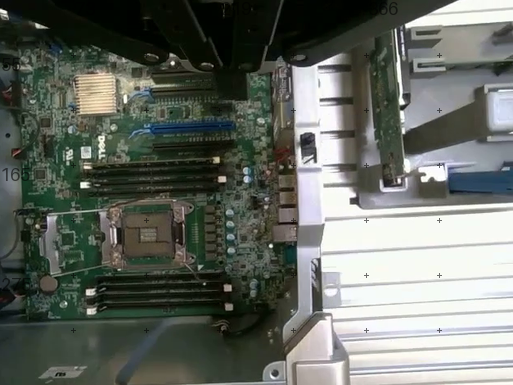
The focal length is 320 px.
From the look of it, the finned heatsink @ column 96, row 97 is 35.2cm from the camera.
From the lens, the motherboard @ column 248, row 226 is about 35.7cm away.
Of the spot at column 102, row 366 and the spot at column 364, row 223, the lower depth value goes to the spot at column 102, row 366.
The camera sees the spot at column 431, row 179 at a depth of 35.4cm.
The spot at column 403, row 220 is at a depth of 37.9cm.
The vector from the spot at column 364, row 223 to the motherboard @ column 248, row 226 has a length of 13.8cm.
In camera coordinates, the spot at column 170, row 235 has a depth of 35.4cm.
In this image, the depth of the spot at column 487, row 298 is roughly 37.8cm.
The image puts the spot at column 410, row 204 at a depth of 37.2cm.
